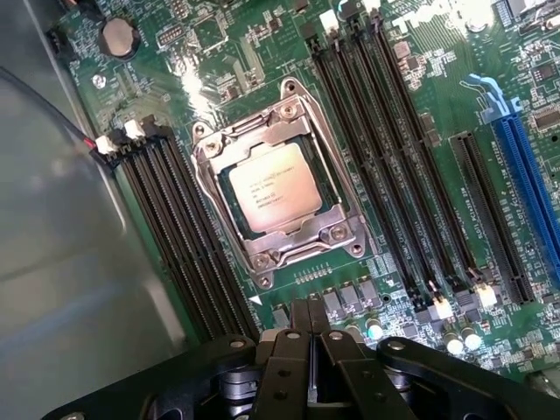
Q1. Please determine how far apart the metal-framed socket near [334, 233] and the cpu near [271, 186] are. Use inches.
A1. 1.6 inches

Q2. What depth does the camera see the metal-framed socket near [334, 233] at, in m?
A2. 0.183 metres

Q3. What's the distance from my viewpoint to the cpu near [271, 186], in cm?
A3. 18.5 centimetres

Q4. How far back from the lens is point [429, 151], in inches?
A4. 6.7 inches

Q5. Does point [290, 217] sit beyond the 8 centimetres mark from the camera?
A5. yes

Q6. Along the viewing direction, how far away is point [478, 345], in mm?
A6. 177 millimetres

